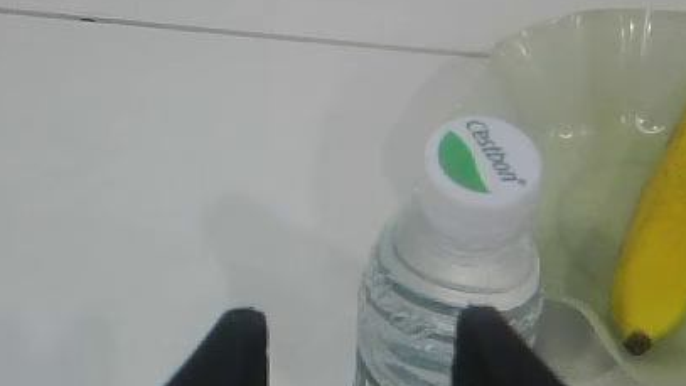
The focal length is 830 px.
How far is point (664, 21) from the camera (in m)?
0.447
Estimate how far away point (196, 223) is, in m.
0.417
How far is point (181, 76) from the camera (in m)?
0.485
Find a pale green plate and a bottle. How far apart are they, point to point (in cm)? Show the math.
Pale green plate: pixel (597, 83), depth ≈ 45.2 cm
Bottle: pixel (454, 251), depth ≈ 23.1 cm
Difference in the image plane ≈ 12.5 cm
Depth difference = 45.2 - 23.1 = 22.1 cm
Straight-line distance = sqrt(difference in the image plane^2 + depth difference^2) = sqrt(12.5^2 + 22.1^2) = 25.4 cm
